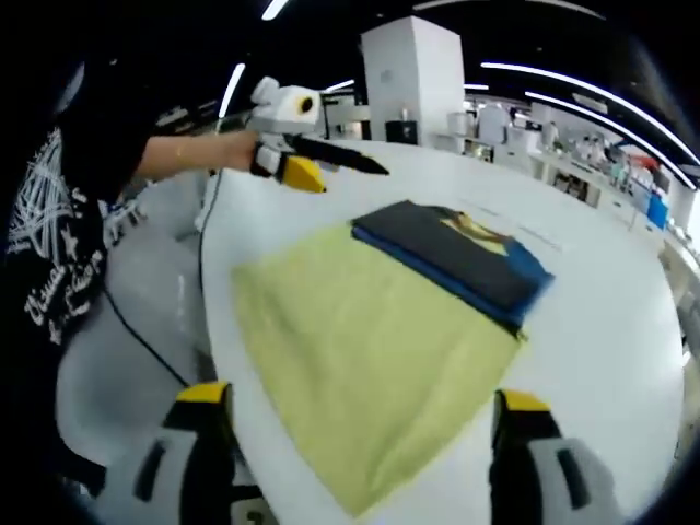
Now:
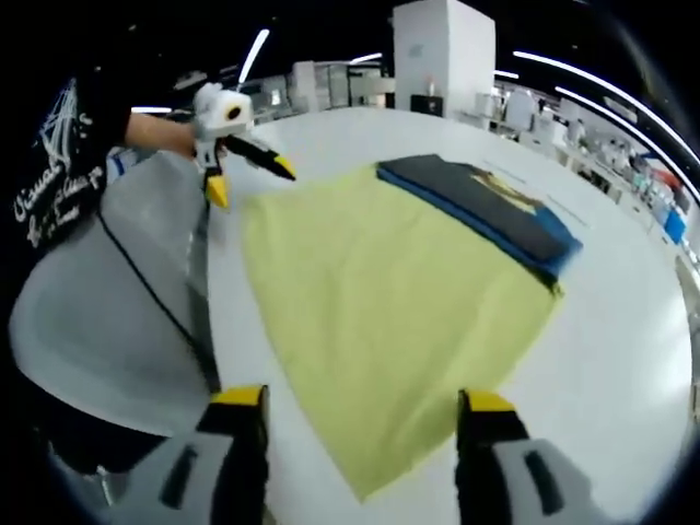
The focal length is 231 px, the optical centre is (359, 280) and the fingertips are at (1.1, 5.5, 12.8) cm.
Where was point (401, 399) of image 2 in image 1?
[381, 442]
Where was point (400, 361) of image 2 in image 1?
[379, 414]
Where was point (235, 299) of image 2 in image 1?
[238, 367]
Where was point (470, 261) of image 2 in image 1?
[436, 323]
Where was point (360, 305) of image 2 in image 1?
[342, 371]
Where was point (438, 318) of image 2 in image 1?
[408, 378]
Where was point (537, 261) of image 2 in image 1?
[502, 311]
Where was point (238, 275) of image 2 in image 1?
[237, 343]
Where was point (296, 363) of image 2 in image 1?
[295, 423]
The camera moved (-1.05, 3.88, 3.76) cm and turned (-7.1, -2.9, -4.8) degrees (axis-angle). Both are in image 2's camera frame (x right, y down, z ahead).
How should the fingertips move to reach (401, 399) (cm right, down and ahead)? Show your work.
In image 1: (381, 442)
Lens distortion: too large to triangulate
Depth by eye ≈ 12.1 cm
Right of the camera ≈ 2.5 cm
Down from the camera ≈ 7.0 cm
From the fingertips = (right, down, depth) - fingertips = (2.5, 7.0, 12.1) - (1.1, 5.5, 12.8) = (1.4, 1.5, -0.7) cm
Between the fingers? maybe
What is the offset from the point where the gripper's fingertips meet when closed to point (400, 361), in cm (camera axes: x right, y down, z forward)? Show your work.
In image 1: (379, 414)
Lens distortion: too large to triangulate
Depth by eye ≈ 13.7 cm
Right of the camera ≈ 2.6 cm
Down from the camera ≈ 5.1 cm
From the fingertips = (right, down, depth) - fingertips = (2.6, 5.1, 13.7) - (1.1, 5.5, 12.8) = (1.5, -0.4, 0.9) cm
Between the fingers? maybe
